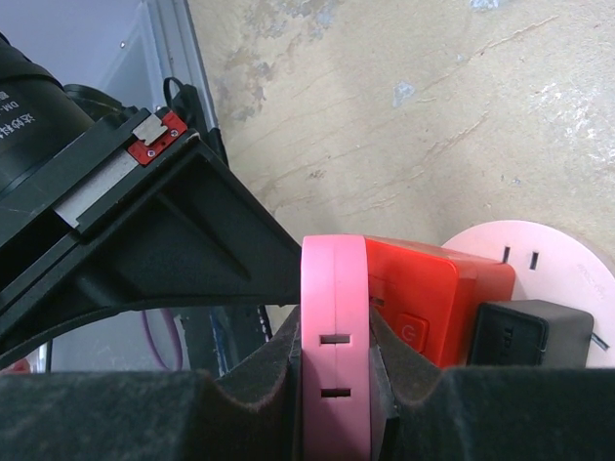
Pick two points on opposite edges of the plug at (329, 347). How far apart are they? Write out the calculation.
Physical size: about 1.5 cm
Endpoints: (302, 348), (369, 347)
Size in the image = sqrt((369 - 302)^2 + (348 - 347)^2) = 67 px
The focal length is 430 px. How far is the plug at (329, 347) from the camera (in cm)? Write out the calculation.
Depth = focal length * physical size / size in the image = 430 * 1.5 / 67 = 9.6 cm
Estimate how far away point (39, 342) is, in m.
0.137
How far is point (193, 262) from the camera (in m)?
0.160
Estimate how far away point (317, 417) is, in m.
0.093
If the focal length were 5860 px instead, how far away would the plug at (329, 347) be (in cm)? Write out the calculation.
Depth = focal length * physical size / size in the image = 5860 * 1.5 / 67 = 131.2 cm
